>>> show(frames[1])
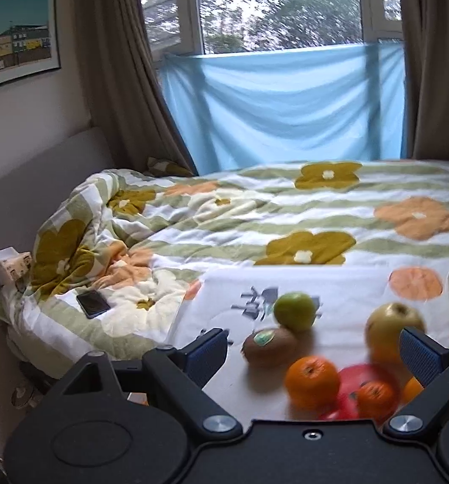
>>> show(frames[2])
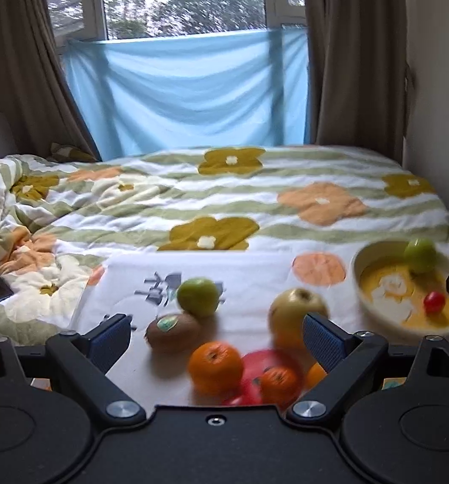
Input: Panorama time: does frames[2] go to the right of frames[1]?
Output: Yes.
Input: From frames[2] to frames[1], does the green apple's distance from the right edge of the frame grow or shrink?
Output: Shrink.
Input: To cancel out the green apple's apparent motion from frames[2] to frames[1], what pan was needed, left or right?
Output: Right.
